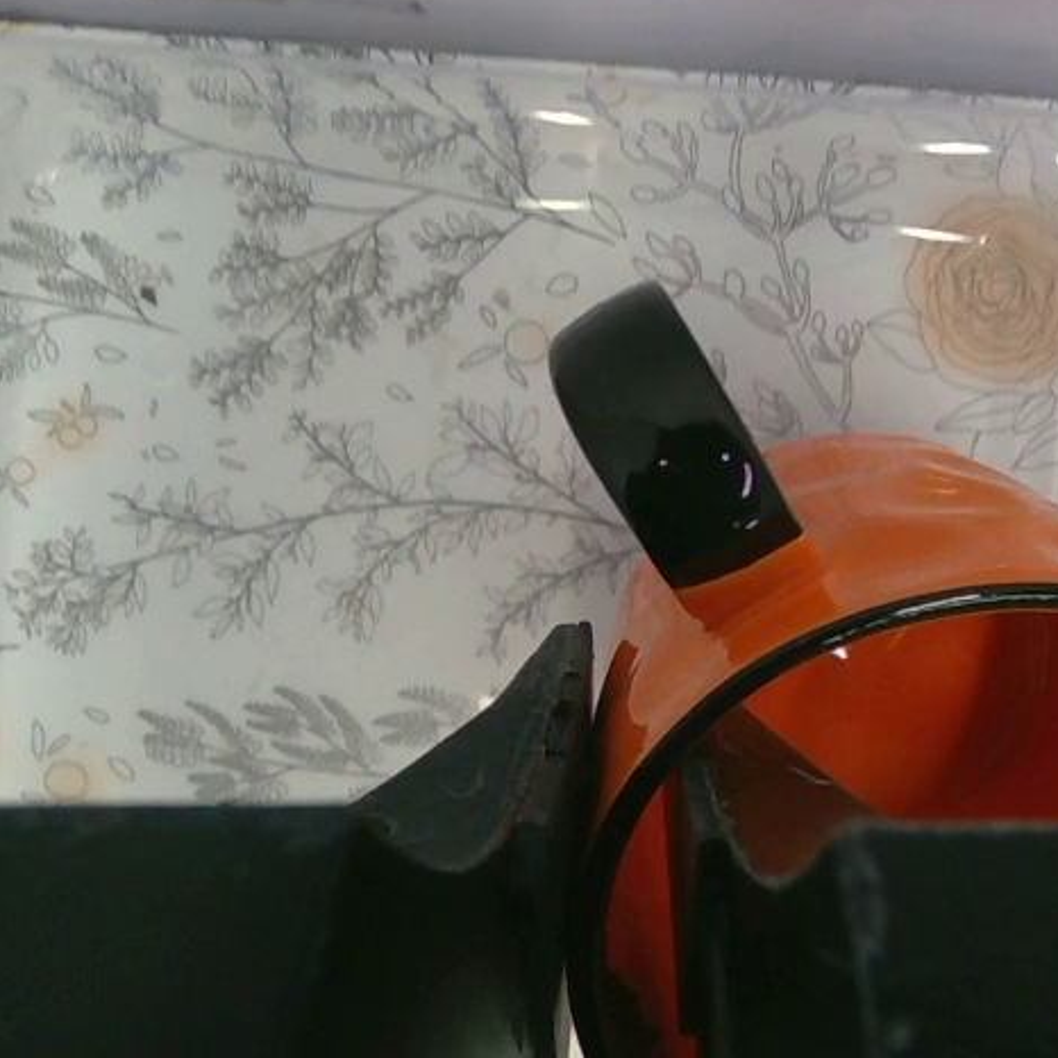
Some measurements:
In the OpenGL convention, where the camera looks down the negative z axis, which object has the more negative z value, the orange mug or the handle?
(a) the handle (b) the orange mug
(b) the orange mug
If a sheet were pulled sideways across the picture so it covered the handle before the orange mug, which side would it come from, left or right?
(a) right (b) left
(b) left
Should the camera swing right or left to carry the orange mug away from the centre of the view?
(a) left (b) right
(a) left
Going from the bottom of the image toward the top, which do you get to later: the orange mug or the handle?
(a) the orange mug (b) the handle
(b) the handle
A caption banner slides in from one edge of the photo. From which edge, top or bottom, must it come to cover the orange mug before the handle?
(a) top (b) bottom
(b) bottom
